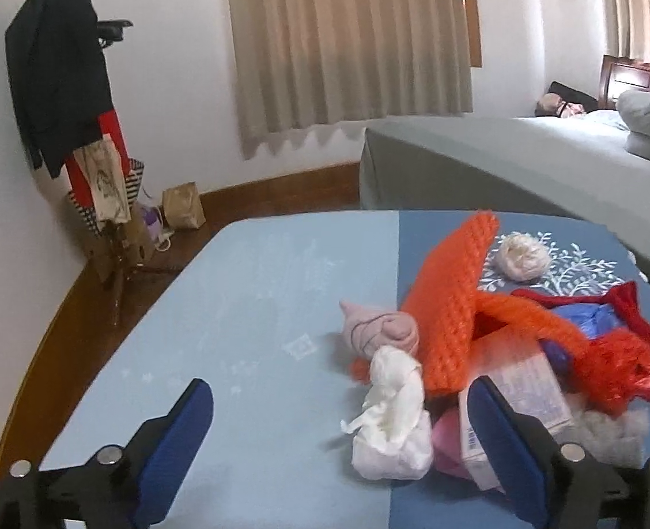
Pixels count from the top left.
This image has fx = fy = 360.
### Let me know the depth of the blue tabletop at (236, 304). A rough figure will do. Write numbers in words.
Fourteen inches.

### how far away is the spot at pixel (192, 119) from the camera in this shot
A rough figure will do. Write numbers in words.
Seventy inches.

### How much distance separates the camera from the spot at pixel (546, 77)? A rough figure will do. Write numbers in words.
Eighty-seven inches.

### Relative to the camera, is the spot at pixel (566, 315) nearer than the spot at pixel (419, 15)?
Yes.

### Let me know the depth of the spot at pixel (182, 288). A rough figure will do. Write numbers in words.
Fifteen inches.

